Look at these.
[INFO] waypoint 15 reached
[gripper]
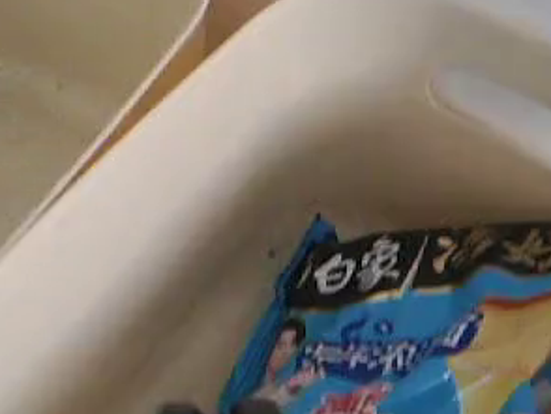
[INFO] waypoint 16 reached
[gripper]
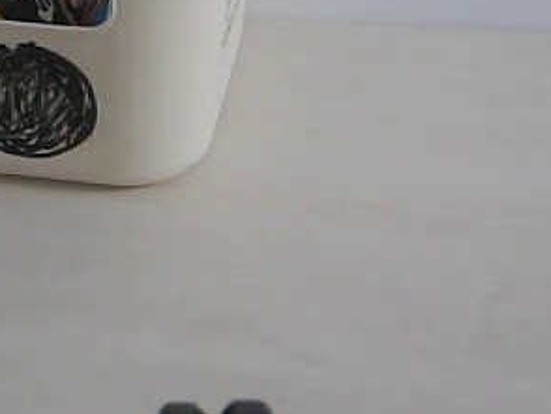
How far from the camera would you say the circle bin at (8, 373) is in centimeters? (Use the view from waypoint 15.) 27.0
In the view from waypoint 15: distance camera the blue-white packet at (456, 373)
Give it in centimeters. 29.1
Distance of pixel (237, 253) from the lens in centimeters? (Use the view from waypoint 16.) 44.1
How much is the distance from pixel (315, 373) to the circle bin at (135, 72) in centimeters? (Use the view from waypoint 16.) 16.4
